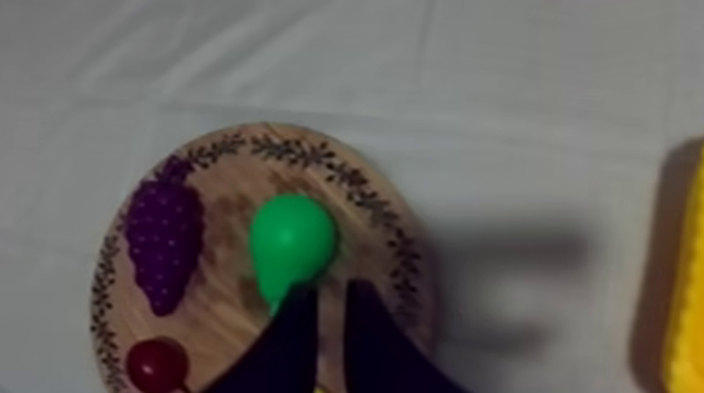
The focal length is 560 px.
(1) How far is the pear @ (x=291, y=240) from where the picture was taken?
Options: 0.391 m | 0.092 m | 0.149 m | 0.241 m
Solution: 0.391 m
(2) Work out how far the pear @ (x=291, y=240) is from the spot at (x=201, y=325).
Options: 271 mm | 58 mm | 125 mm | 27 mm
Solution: 125 mm
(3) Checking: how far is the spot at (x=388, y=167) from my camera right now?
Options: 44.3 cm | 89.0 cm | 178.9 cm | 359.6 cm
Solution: 44.3 cm
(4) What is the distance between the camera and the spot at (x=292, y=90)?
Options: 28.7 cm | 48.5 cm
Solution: 48.5 cm
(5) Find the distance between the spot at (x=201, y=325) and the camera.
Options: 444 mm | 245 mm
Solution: 444 mm
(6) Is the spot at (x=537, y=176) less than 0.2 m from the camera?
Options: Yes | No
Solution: No
